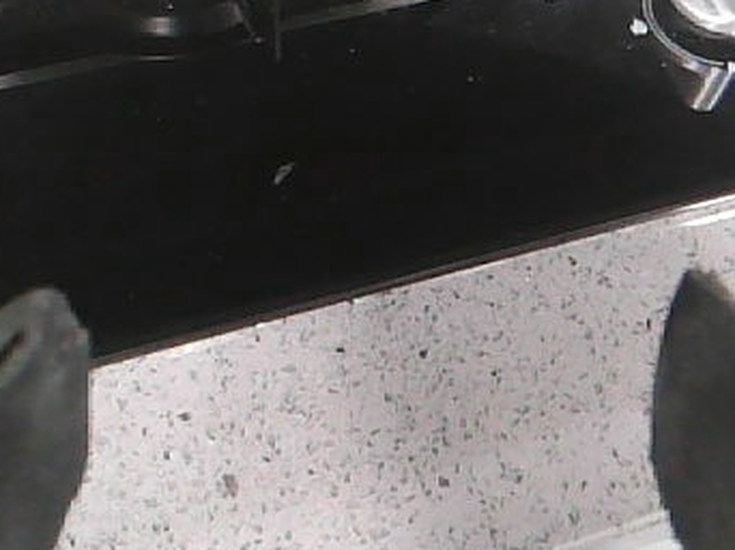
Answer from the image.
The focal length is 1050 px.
Q: depth from camera for the spot at 488,9
Options: 571mm | 237mm | 153mm | 368mm
A: 368mm
Q: Of the two, the spot at 478,473 and the spot at 402,20, which one is farther back?
Options: the spot at 402,20 | the spot at 478,473
A: the spot at 402,20
Q: the spot at 170,465 further than 220mm from cam
Options: No | Yes
A: Yes
